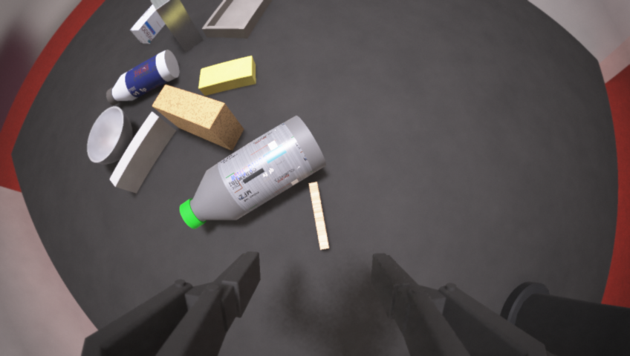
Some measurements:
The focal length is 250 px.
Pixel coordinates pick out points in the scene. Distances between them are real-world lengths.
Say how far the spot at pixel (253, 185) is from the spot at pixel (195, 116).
About 96 mm
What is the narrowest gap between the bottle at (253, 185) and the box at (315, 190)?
About 6 mm
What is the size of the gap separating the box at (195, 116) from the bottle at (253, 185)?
About 23 mm
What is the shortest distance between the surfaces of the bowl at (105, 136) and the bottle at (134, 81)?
About 27 mm
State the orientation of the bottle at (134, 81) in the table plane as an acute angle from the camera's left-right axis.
About 16°
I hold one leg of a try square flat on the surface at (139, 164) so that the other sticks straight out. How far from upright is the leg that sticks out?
About 90°
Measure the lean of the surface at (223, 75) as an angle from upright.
About 90°
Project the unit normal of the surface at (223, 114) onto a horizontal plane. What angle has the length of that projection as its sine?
About 89°
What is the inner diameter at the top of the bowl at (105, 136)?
About 81 mm
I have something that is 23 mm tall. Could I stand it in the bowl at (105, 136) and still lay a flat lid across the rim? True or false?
True
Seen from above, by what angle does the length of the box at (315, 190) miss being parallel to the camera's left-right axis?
About 80°
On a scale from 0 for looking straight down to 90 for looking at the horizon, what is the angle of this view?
About 14°
